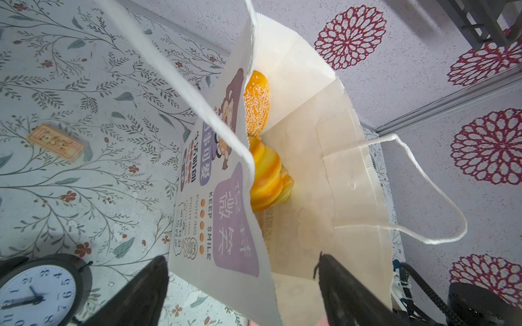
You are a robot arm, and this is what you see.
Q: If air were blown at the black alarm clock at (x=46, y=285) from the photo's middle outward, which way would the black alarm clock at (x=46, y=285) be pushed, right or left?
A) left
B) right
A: A) left
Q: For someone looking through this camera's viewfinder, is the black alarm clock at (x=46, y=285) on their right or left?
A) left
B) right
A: A) left
